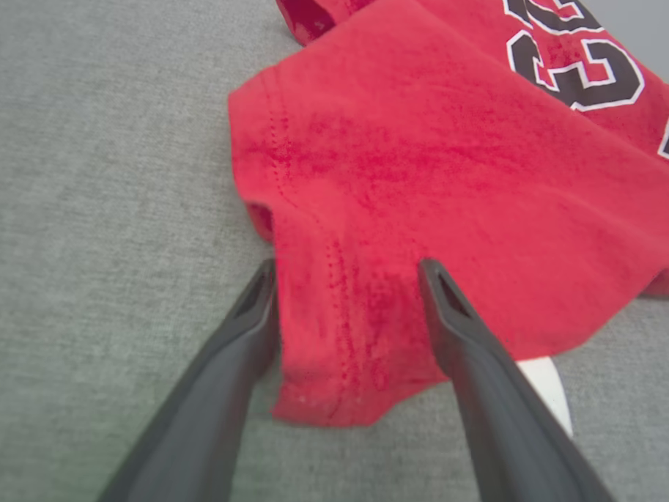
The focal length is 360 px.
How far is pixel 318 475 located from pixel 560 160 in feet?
0.495

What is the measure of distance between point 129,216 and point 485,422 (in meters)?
0.107

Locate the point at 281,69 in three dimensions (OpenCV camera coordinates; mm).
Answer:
(-19, -65, 128)

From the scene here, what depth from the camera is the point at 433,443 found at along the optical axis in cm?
9.2

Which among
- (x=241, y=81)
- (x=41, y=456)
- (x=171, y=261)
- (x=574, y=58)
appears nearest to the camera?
(x=41, y=456)

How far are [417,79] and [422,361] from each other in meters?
0.110

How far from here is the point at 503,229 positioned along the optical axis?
127 mm

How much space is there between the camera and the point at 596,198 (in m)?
0.144

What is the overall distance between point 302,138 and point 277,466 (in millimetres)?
95

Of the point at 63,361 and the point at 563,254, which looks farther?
the point at 563,254

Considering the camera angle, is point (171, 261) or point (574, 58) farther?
point (574, 58)

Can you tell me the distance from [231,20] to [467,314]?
0.592 feet

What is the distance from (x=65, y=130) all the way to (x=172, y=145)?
34 millimetres

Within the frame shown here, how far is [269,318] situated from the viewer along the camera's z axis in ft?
0.267

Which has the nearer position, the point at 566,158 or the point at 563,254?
the point at 563,254

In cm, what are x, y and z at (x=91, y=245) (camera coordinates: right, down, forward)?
(-6.7, -0.1, 10.3)

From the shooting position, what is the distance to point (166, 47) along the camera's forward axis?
0.154m

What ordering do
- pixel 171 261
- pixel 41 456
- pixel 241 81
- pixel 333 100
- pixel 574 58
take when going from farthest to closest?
1. pixel 574 58
2. pixel 241 81
3. pixel 333 100
4. pixel 171 261
5. pixel 41 456

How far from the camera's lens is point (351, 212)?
0.120 meters

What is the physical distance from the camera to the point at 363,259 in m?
0.111

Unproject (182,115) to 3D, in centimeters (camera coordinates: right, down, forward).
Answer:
(-5.5, -5.0, 13.3)

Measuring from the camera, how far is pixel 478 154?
141mm

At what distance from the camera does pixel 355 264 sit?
0.106 m
